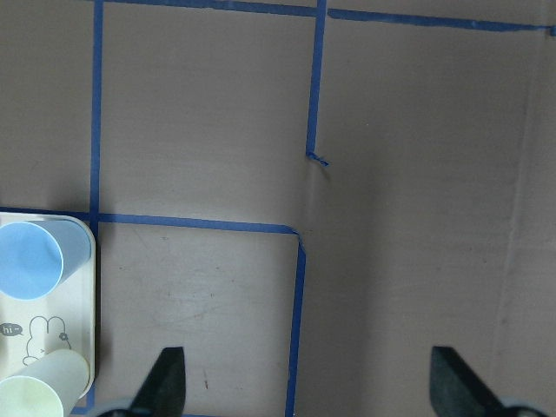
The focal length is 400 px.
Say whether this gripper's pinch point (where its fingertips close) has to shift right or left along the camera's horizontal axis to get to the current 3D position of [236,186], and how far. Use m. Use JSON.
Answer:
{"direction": "left", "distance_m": 0.062}

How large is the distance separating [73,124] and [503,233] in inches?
19.75

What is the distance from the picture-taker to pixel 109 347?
47.9 centimetres

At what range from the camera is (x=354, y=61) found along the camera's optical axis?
440 millimetres

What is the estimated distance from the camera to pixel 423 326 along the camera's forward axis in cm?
47.6

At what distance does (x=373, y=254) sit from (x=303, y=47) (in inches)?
9.60

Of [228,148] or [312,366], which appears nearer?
[228,148]

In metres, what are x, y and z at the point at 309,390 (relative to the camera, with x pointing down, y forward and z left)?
(0.217, 0.484, -0.035)

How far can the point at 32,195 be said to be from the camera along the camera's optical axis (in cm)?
45.8

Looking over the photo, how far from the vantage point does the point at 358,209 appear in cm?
45.9

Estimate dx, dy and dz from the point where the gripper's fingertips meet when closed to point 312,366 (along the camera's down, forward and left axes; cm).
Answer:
(12.9, 32.1, -2.6)

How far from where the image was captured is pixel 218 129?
17.63 inches

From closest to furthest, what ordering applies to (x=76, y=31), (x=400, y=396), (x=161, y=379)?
(x=161, y=379), (x=76, y=31), (x=400, y=396)

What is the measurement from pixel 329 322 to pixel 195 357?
6.50 inches

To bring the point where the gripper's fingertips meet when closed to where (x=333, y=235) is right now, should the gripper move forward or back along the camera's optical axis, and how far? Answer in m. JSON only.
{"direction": "forward", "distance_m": 0.302}

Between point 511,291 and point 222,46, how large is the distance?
0.432m

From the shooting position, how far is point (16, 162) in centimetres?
45.2

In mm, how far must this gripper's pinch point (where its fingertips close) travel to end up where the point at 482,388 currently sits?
64

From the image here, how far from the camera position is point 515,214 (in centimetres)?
46.1

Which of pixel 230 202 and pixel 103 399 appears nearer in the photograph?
pixel 230 202

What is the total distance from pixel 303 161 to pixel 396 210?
12.0 cm

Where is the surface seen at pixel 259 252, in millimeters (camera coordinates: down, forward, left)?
(49, 465, 24)

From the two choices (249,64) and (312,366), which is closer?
(249,64)

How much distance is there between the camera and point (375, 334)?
18.77 inches

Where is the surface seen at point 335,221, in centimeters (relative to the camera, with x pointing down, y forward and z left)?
(1.2, 46.0, -6.3)

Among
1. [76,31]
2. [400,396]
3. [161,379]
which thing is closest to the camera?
[161,379]

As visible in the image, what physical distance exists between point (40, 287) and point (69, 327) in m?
0.085
